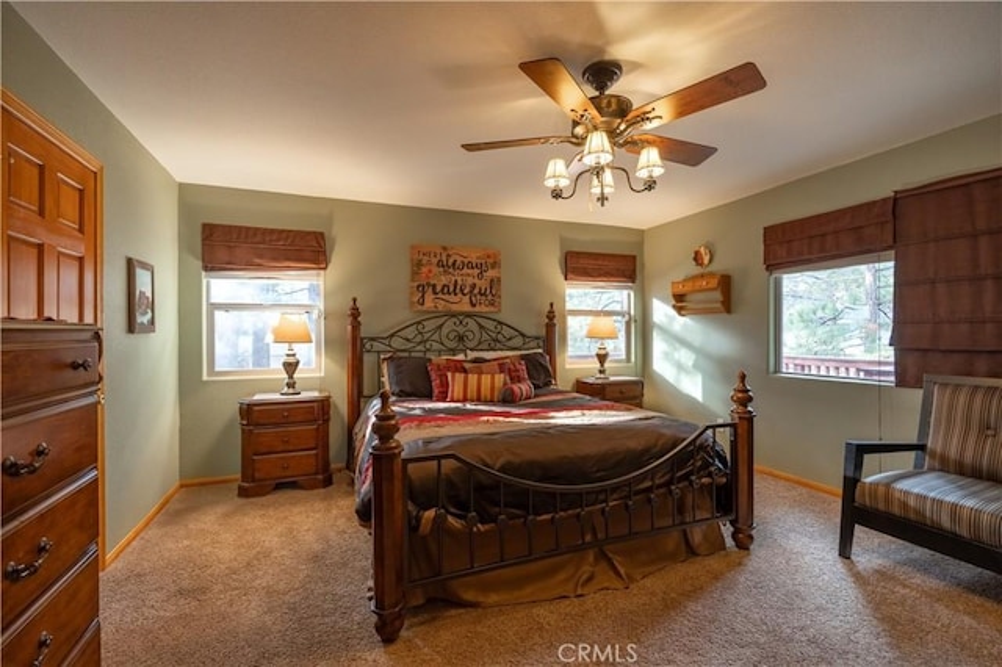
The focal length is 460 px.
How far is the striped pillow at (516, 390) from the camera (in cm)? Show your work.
Edge pixels: (501, 395), (534, 389)
Physical size: about 25.2 cm
Apparent size = sqrt((534 - 501)^2 + (395 - 389)^2) = 34 px
Depth = focal length * physical size / apparent size = 460 * 25.2 / 34 = 340.9 cm
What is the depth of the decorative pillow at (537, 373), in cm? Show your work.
Edge pixels: (532, 351), (544, 388)
Physical size: about 34.1 cm
Apparent size = sqrt((544 - 532)^2 + (388 - 351)^2) = 39 px
Depth = focal length * physical size / apparent size = 460 * 34.1 / 39 = 402.2 cm
